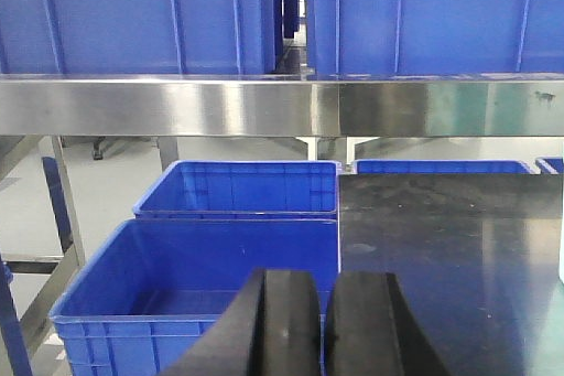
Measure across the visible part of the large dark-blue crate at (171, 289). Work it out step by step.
Real size ~ 53.9 cm
Opposite edges: (61, 338), (329, 220)
Size in pixels = sqrt((329 - 61)**2 + (338 - 220)**2) = 293 px
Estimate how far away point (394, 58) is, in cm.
60.6
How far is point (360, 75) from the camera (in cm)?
59.9
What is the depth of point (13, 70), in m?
0.614
